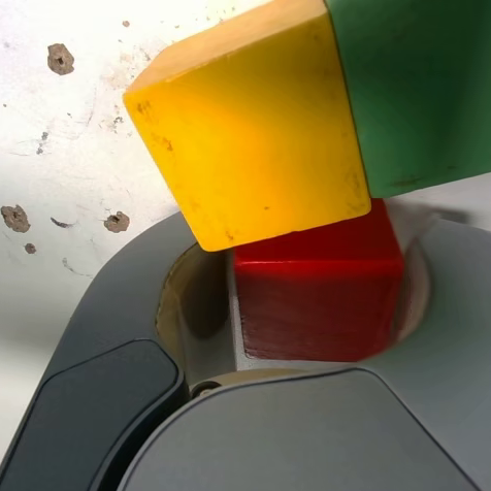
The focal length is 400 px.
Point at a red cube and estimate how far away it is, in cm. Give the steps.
Location: (318, 300)
Edges: (242, 323), (404, 266)
Size in the image = sqrt((404 - 242)^2 + (323 - 266)^2) = 172 px
Physical size: about 4.6 cm
Depth = focal length * physical size / size in the image = 400 * 4.6 / 172 = 10.7 cm
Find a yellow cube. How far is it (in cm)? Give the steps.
Location: (252, 130)
Edges: (148, 149), (348, 100)
Size in the image = sqrt((348 - 148)^2 + (149 - 100)^2) = 206 px
Physical size: about 4.0 cm
Depth = focal length * physical size / size in the image = 400 * 4.0 / 206 = 7.8 cm
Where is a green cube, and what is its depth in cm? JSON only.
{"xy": [443, 83], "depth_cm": 6.8}
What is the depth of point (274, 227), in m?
0.090
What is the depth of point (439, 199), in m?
0.126
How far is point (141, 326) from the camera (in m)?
0.078
